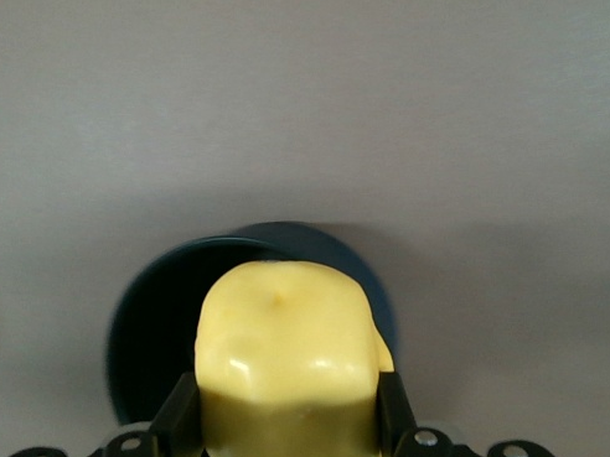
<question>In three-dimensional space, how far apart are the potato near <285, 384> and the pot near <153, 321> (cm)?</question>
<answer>Approximately 20 cm.</answer>
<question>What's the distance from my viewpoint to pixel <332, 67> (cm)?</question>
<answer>Around 30 cm.</answer>
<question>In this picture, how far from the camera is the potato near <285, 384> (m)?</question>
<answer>It's roughly 0.14 m from the lens.</answer>
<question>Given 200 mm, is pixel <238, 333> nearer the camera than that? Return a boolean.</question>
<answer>True</answer>
